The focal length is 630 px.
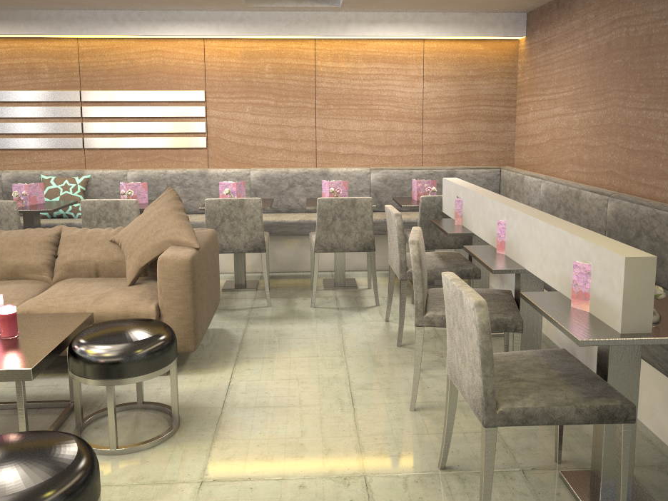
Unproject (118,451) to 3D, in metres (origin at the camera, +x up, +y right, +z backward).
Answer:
(-0.77, -0.83, -2.50)

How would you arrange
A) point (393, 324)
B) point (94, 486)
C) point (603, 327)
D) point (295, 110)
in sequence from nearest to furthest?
point (94, 486) < point (603, 327) < point (393, 324) < point (295, 110)

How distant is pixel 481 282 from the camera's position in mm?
3783

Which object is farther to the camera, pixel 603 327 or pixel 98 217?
pixel 98 217

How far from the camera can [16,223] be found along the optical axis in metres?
4.18

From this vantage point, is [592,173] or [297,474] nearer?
[297,474]

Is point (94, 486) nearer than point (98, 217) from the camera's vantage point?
Yes

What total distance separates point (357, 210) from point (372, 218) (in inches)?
4.7

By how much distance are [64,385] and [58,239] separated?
36.5 inches

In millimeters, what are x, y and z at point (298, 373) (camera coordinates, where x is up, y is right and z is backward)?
(-624, -179, -3262)

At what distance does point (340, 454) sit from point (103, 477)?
87 centimetres

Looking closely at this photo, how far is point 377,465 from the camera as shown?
95.0 inches

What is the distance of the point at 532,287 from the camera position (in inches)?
114

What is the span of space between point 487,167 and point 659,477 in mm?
3626

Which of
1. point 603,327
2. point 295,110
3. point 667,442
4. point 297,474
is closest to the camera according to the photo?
point 603,327

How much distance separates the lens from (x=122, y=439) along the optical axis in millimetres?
2621

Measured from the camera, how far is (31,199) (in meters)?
4.72

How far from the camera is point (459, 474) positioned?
7.69ft

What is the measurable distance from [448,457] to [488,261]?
2.79ft

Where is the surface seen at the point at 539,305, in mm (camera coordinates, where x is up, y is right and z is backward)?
(-185, 700, -2149)

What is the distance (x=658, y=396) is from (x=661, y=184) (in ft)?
4.25

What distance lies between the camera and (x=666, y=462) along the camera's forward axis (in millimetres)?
2409

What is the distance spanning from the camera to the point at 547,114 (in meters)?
4.91
